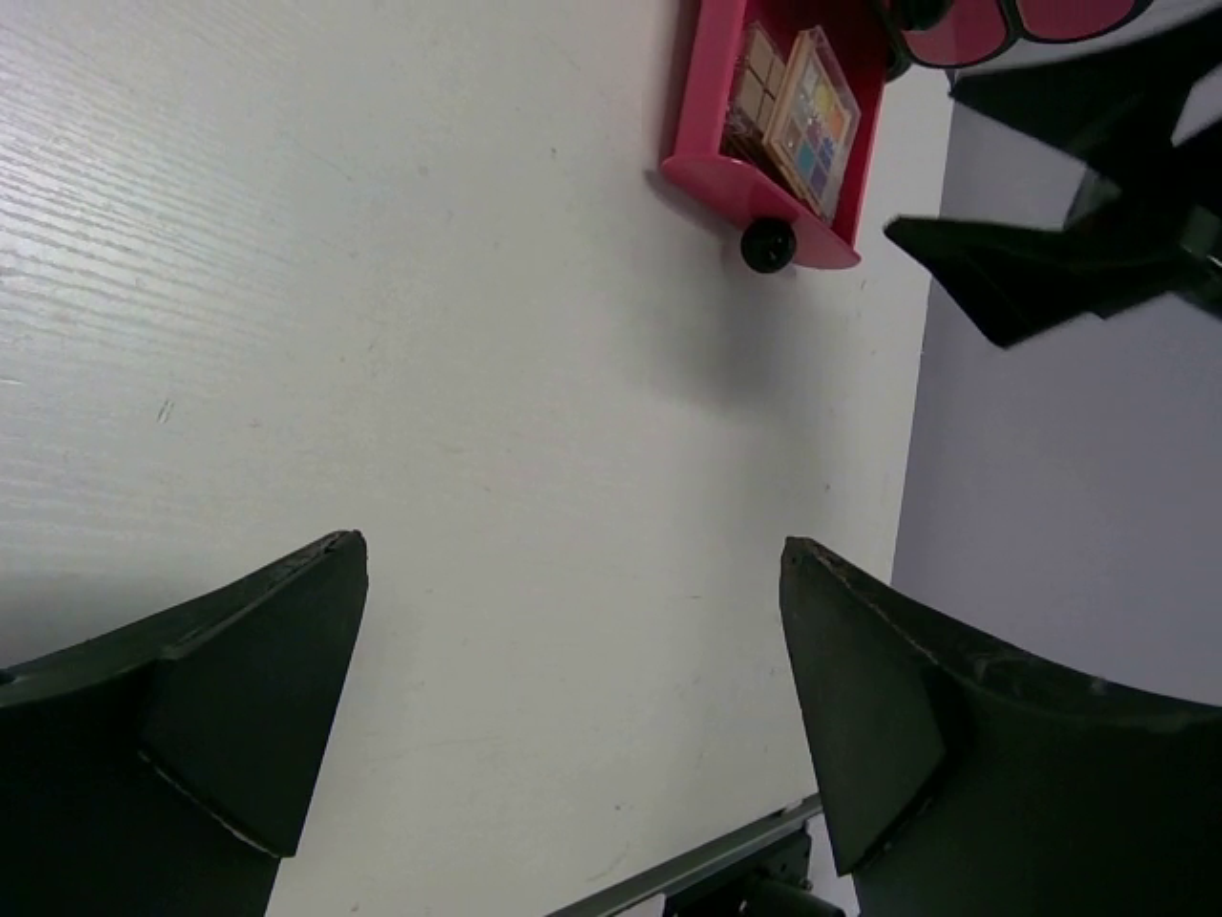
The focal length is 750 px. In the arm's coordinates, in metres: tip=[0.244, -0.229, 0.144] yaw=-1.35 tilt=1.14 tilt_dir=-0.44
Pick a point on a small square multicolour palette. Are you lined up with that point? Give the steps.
Small square multicolour palette: at (808, 138)
Going straight down, the gripper lands at: (242, 498)
Offset right in the picture ~ 0.296 m
Offset up in the picture ~ 0.174 m
Picture right, in the arm's axes = (cos(yaw), sin(yaw)) = (cos(-1.35), sin(-1.35)) = (0.219, -0.976)
Picture up, in the arm's axes = (-sin(yaw), cos(yaw)) = (0.976, 0.219)
Move = offset right * picture right + offset up * picture up = 0.296 * (0.219, -0.976) + 0.174 * (0.976, 0.219) = (0.235, -0.251) m
Goal = tip + move = (0.244, -0.229) + (0.235, -0.251) = (0.479, -0.480) m
Length of the move = sqrt(0.235**2 + (-0.251)**2) = 0.344 m
Lined up (within 0.02 m)? 0.344 >= 0.02, so no
